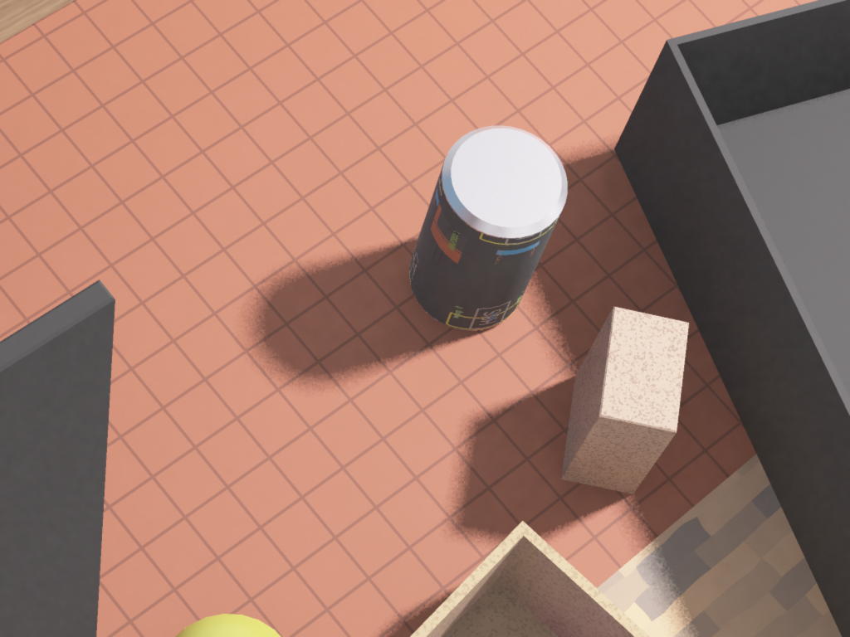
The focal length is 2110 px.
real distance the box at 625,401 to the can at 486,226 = 0.113 metres
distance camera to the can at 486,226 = 1.070 metres
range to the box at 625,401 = 1.073 metres
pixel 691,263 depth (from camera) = 1.184 metres
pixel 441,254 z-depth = 1.116 metres
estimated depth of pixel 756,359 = 1.140 metres
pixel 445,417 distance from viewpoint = 1.154 metres
